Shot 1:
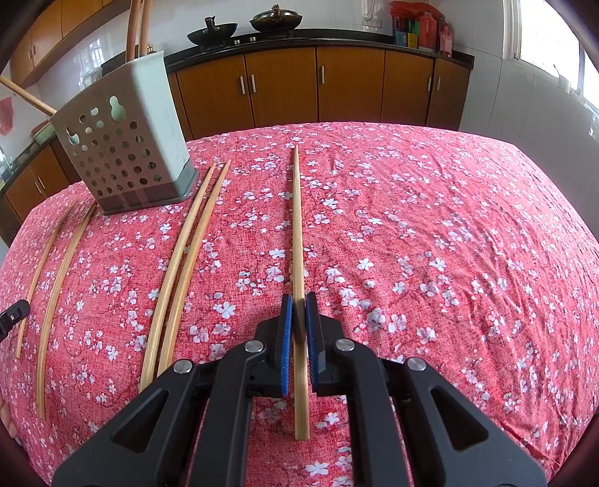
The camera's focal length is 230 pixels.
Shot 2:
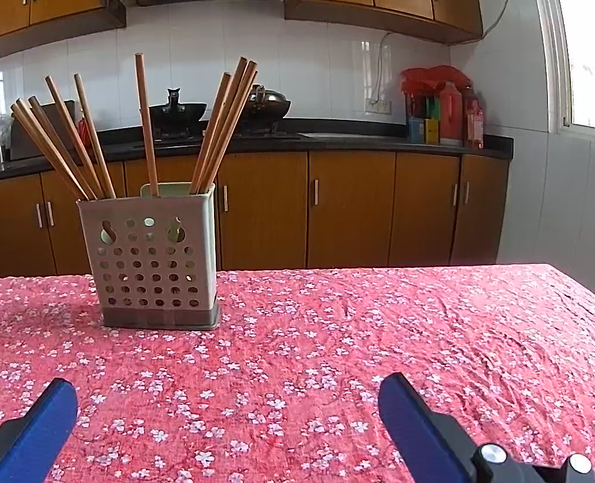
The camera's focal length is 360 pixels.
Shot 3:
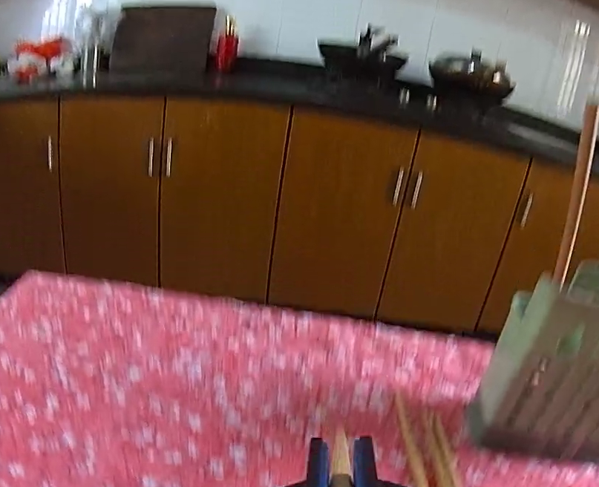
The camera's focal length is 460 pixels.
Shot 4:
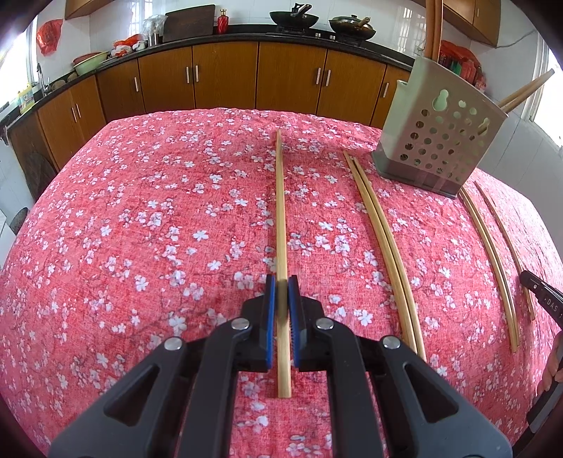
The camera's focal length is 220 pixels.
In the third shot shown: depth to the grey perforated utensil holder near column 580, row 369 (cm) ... 25.9
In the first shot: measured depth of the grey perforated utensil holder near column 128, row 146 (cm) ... 14.8
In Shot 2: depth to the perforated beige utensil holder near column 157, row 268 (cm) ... 33.5
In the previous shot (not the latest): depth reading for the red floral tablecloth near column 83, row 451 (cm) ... 25.1
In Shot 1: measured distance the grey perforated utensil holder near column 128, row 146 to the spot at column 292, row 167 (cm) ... 16.4
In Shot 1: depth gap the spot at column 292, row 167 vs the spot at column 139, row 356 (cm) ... 11.9
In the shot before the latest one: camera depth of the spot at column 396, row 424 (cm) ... 31.5
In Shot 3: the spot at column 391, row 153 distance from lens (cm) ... 134.8
